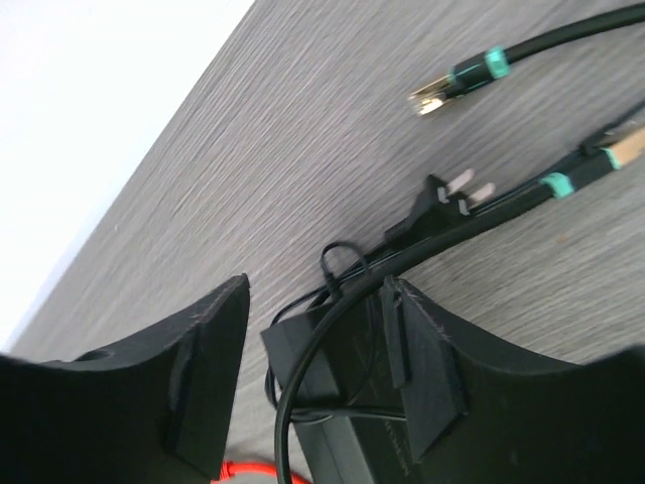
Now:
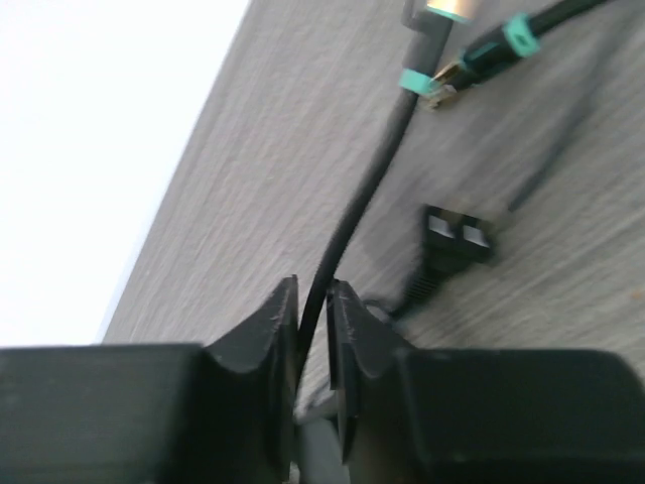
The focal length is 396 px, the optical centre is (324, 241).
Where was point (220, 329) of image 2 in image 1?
[192, 281]
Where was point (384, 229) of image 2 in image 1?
[369, 186]
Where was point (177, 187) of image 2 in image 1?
[165, 143]
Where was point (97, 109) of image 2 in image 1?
[100, 52]
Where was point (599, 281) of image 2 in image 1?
[536, 229]
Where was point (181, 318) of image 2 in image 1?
[149, 272]
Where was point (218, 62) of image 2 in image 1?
[227, 29]
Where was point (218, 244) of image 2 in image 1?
[202, 199]
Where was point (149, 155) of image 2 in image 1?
[138, 110]
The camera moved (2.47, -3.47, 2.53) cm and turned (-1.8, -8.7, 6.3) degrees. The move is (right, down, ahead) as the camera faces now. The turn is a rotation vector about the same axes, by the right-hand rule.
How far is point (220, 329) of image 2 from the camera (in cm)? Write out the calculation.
Same point in image 1: (192, 281)
Lens distortion: small
With the camera's turn undone = (192, 281) rotated by (1.8, 8.7, -6.3) degrees = (260, 278)
Shift in y = 278 - 329 = -51 px
Pixels from centre = 278 - 241 = 37 px
Depth = (focal length · move down - pixels from centre · move ahead) / shift = (396 · (-3.47) - 37 · 2.53) / (-51) = (-1374.12 - 93.61) / (-51) = -1467.73 / (-51) = 28.8 cm
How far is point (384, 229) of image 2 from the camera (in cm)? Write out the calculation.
Same point in image 1: (369, 186)
Lens distortion: small
With the camera's turn undone = (369, 186) rotated by (1.8, 8.7, -6.3) degrees = (424, 163)
Shift in y = 163 - 229 = -66 px
Pixels from centre = 163 - 241 = -78 px
Depth = (focal length · move down - pixels from centre · move ahead) / shift = (396 · (-3.47) - (-78) · 2.53) / (-66) = (-1374.12 - (-197.34)) / (-66) = -1176.78 / (-66) = 17.8 cm
